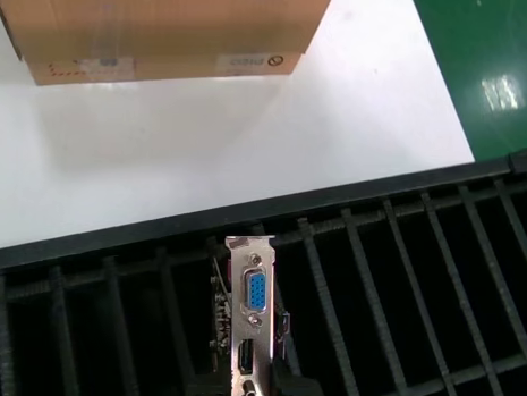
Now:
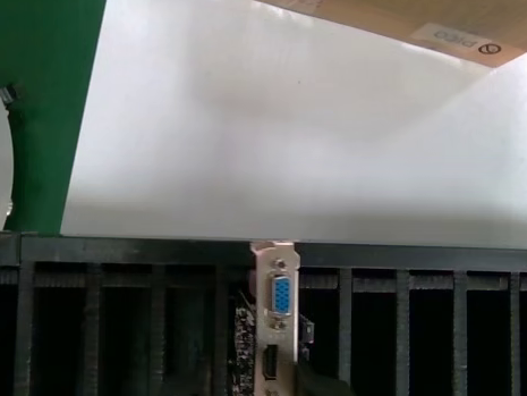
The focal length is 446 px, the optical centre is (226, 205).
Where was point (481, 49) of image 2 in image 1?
[270, 63]
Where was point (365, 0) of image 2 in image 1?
[165, 54]
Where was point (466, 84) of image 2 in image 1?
[274, 92]
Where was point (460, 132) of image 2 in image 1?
[283, 127]
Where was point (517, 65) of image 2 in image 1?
[302, 65]
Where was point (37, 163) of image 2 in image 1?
out of view
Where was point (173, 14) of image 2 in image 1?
[23, 112]
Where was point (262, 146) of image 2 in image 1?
[128, 189]
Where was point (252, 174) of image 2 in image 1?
[126, 213]
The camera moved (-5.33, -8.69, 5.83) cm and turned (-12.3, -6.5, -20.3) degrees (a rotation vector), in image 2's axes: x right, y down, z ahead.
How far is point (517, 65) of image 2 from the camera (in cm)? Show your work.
Match in image 1: (302, 65)
Lens distortion: small
Without the rotation = (302, 65) rotated by (12.3, 6.5, 20.3) degrees = (432, -4)
Parallax in x = 432 − 517 = -85 px
Pixels from centre = 432 − 226 = 206 px
Depth = (focal length × move right − pixels from centre × move ahead) ÷ parallax = (446 × (-5.33) − 206 × 5.83) ÷ (-85) = (-2377.18 − 1200.98) ÷ (-85) = -3578.16 ÷ (-85) = 42.1 cm
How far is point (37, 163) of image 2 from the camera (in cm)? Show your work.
Match in image 1: out of view, so can't triangulate
Depth by eye ≈ 96.1 cm
